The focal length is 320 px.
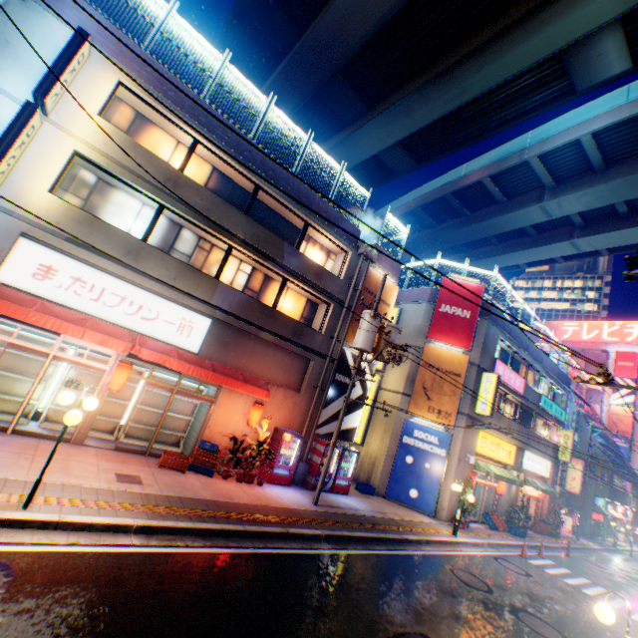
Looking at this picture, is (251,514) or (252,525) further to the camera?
(251,514)

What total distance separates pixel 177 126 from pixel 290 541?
14367mm

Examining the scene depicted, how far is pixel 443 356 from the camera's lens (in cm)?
1914

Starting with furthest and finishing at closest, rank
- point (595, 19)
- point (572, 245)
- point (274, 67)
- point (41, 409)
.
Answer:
1. point (572, 245)
2. point (274, 67)
3. point (595, 19)
4. point (41, 409)

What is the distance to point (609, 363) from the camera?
2087 inches

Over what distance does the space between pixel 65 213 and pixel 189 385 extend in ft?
23.8

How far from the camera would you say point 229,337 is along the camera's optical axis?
13.1 metres

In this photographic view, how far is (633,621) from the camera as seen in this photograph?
12383 millimetres

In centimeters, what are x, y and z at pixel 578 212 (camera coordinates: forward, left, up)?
(2589, -2108, 862)

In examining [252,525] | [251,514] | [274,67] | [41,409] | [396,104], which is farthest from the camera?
[274,67]

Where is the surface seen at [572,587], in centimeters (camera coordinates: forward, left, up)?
(1399, -1113, -1178)

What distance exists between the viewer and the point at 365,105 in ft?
80.8

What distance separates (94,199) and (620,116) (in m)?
27.8

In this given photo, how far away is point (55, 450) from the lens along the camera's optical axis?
629 cm

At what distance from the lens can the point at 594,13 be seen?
14773mm

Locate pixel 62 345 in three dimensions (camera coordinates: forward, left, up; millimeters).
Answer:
(10719, 8625, -888)

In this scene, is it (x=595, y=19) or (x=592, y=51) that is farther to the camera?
(x=592, y=51)

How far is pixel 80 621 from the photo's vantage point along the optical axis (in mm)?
4426

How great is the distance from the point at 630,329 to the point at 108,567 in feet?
238

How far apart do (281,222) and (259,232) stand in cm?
221

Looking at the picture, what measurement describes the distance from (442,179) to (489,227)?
6311 millimetres

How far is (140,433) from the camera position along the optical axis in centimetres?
1255

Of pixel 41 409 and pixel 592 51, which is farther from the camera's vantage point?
pixel 592 51
